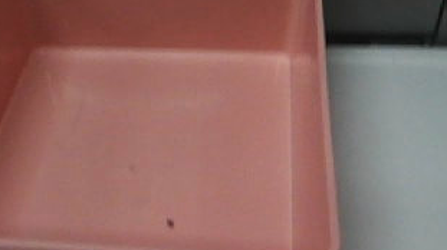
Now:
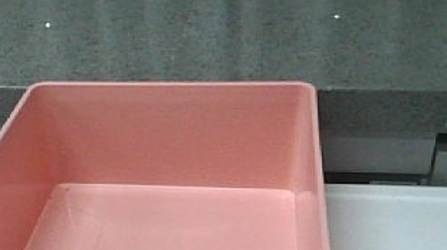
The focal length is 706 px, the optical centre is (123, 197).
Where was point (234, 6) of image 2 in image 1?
out of view
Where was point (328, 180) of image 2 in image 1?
[328, 41]
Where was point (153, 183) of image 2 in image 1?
[138, 46]
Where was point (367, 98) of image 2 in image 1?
out of view
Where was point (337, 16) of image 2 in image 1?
out of view
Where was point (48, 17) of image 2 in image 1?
out of view
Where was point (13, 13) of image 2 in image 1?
out of view
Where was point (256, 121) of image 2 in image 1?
out of view
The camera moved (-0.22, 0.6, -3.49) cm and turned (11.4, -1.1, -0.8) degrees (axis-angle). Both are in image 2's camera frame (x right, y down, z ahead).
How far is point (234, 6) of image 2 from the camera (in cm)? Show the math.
Same point in image 1: out of view, so can't triangulate
Depth by eye ≈ 77.3 cm
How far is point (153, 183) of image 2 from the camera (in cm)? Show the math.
Same point in image 1: (138, 46)
Lens distortion: small
Without the rotation = (138, 46) rotated by (-11.4, 1.1, 0.8) degrees = (152, 189)
Disparity in y = 189 - 183 = 6 px, too small to triangulate
Depth by eye ≈ 64.7 cm
